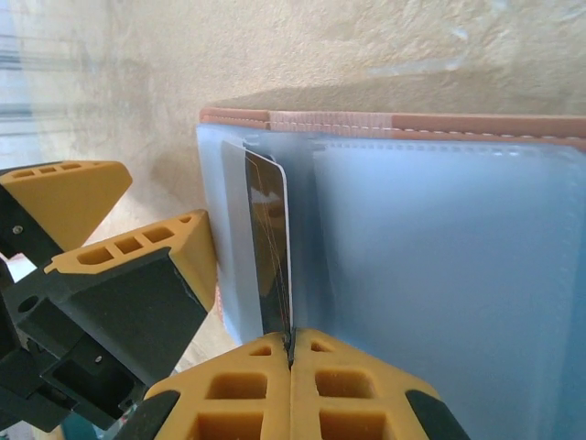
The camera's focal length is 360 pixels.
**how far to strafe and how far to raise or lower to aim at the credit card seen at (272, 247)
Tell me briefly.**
The offset is 0.3 in to the left and 0.5 in up.

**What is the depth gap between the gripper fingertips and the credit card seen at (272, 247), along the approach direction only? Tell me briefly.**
1.1 in or so.

